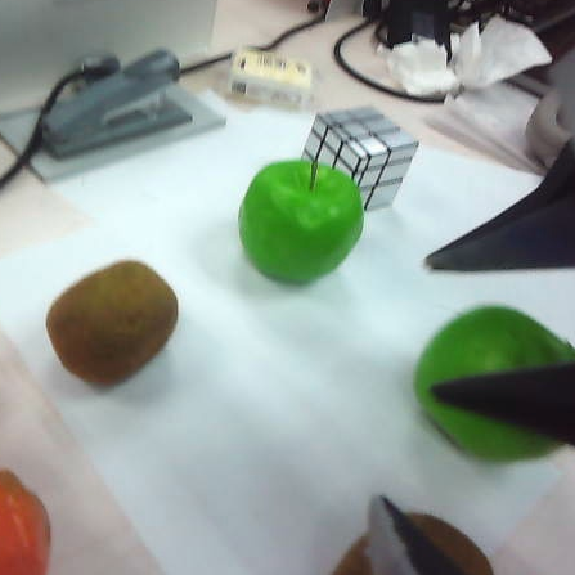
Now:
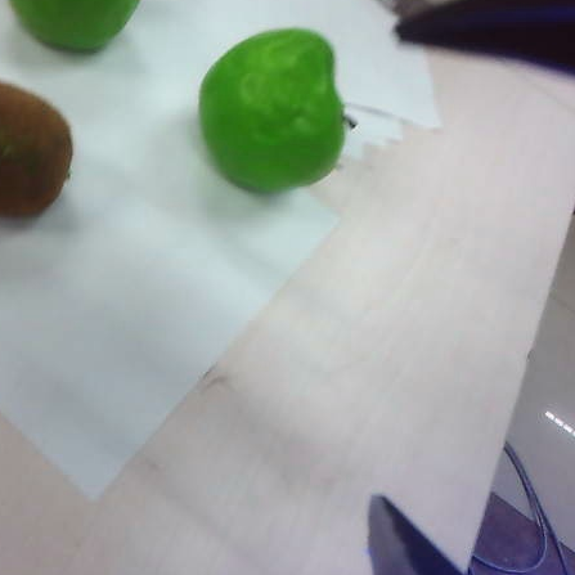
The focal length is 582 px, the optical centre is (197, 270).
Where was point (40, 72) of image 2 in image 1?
[261, 300]
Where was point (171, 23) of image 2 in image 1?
[377, 256]
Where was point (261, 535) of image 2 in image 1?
out of view
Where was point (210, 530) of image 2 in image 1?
out of view
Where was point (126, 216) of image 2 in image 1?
[334, 449]
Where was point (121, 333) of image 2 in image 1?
out of view
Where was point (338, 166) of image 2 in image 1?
hidden
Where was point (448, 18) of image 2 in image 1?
moved
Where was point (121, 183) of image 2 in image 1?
[329, 413]
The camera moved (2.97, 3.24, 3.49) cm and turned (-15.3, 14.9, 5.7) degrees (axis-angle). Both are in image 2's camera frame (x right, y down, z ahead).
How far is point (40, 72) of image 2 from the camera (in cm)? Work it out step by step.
Same point in image 1: (261, 300)
Lens distortion: small
With the camera's turn undone = (261, 300) rotated by (15.3, -14.9, -5.7) degrees = (103, 143)
Disparity in y = 143 − 72 = 71 px
Pixels from centre = 143 − 270 = -127 px
Depth = (focal length × move down − pixels from centre × move ahead) / disparity = (582 × 3.24 − (-127) × 3.49) / 71 = (1885.68 − (-443.23)) / 71 = 2328.91 / 71 = 32.8 cm
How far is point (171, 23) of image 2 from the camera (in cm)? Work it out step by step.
Same point in image 1: (377, 256)
Lens distortion: small
With the camera's turn undone = (377, 256) rotated by (15.3, -14.9, -5.7) degrees = (214, 89)
Disparity in y = 89 − 23 = 66 px
Pixels from centre = 89 − 270 = -181 px
Depth = (focal length × move down − pixels from centre × move ahead) / disparity = (582 × 3.24 − (-181) × 3.49) / 66 = (1885.68 − (-631.69)) / 66 = 2517.37 / 66 = 38.1 cm
